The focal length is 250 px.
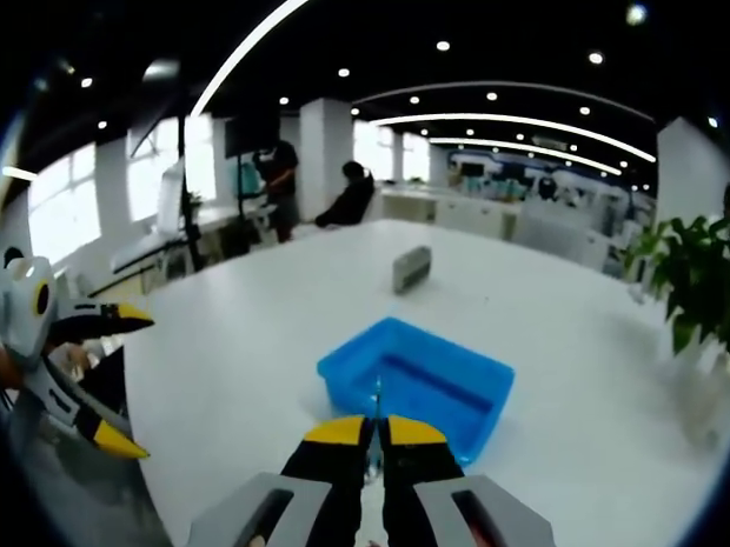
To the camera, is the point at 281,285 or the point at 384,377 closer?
the point at 384,377

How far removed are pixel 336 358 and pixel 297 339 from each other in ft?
0.430

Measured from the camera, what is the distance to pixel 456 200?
8.161ft

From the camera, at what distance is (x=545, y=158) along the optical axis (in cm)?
379.9

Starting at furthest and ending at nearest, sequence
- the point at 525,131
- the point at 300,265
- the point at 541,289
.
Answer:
the point at 525,131, the point at 300,265, the point at 541,289

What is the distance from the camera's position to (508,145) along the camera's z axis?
419.7 cm

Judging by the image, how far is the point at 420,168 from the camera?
17.887ft

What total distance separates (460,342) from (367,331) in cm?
15.1

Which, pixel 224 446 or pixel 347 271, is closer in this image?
pixel 224 446

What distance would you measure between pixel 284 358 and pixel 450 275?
41.7 centimetres

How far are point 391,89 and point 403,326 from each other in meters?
4.108

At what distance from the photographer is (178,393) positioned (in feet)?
0.762

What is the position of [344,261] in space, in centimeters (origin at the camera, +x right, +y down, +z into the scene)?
(-5.5, -3.1, 66.5)

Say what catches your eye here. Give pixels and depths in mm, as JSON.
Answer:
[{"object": "white table", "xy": [252, 347], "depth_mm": 333}, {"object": "blue container", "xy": [417, 381], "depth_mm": 270}]

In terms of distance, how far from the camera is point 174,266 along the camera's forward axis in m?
1.593

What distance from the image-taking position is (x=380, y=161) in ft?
17.457

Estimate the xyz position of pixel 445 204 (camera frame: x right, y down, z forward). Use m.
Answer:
(0.868, -0.768, 2.551)

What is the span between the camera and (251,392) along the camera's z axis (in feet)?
0.834
